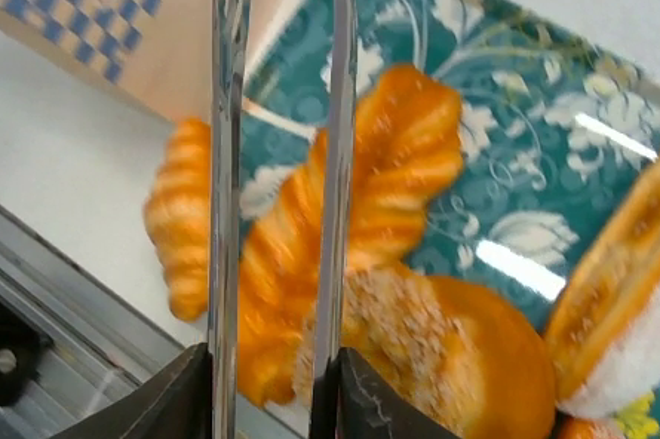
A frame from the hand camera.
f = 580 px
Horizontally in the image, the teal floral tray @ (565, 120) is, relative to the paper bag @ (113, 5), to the right.
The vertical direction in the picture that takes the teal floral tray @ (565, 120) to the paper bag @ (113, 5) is up.
